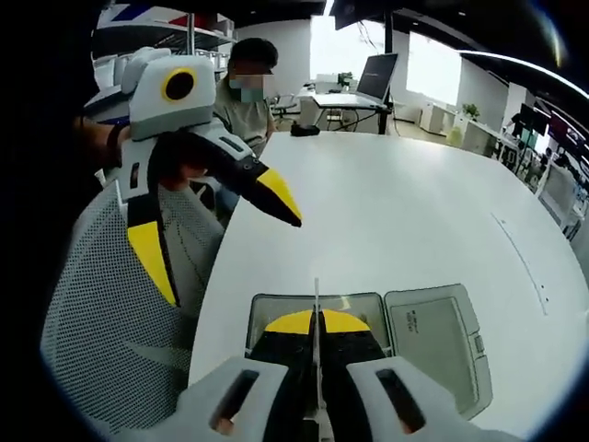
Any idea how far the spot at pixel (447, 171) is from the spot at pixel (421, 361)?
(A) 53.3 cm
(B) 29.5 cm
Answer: (A) 53.3 cm
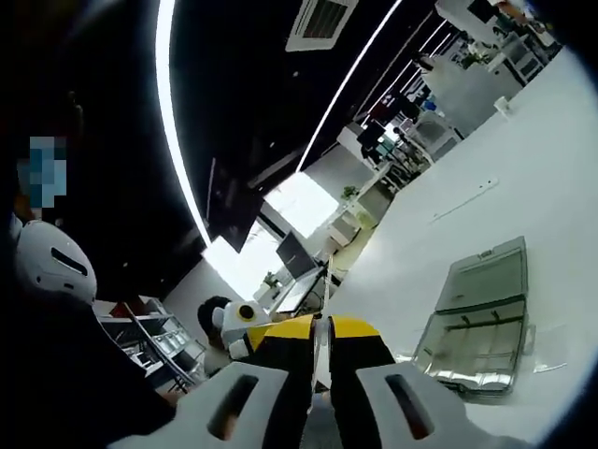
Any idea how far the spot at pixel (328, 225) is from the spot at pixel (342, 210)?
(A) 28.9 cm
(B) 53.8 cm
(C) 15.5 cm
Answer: (B) 53.8 cm
